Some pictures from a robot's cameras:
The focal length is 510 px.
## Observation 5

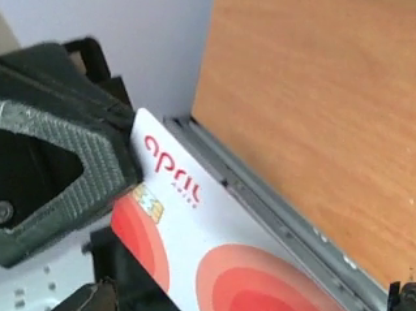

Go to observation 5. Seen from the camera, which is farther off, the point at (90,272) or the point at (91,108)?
point at (90,272)
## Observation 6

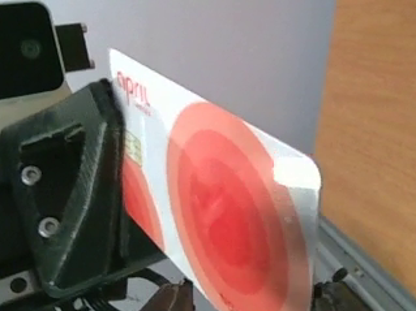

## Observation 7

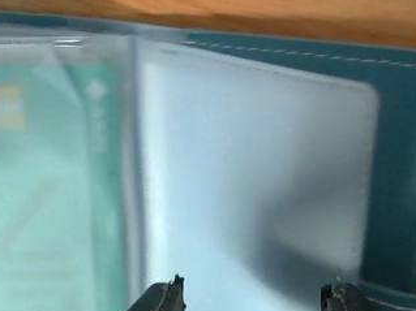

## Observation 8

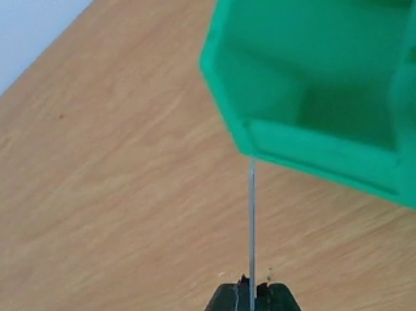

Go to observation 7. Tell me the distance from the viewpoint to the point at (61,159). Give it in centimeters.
13.4
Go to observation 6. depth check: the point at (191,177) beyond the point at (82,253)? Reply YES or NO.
NO.
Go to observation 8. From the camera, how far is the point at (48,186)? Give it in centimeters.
50.6
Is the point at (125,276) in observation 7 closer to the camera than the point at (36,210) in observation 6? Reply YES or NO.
YES.
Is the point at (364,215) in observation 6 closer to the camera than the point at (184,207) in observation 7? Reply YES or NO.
NO.
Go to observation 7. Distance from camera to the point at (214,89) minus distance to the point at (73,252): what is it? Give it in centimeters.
-2.9
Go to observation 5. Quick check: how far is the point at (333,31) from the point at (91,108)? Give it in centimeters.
31.2
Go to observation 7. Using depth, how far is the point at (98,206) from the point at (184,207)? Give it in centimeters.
2.5
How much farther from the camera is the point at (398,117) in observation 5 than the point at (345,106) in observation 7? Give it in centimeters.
24.3
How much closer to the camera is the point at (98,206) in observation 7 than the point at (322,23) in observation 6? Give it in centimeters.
54.0
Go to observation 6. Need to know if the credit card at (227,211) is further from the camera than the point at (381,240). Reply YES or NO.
NO.
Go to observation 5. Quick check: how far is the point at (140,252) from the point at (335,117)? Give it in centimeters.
28.7
